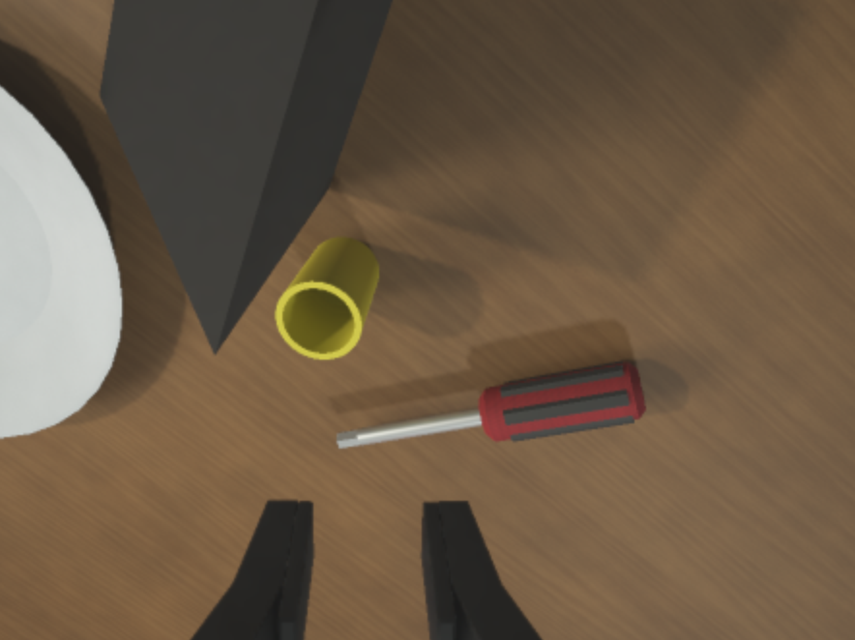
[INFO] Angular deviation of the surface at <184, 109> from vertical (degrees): 37°
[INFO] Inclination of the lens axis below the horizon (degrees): 60°
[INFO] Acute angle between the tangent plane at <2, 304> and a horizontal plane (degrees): 0°
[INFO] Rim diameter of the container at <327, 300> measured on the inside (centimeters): 2.6 centimetres
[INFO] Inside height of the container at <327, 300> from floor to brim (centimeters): 3.5 centimetres
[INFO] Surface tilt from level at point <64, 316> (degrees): 24°
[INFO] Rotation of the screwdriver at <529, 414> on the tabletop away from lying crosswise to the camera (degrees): 17°
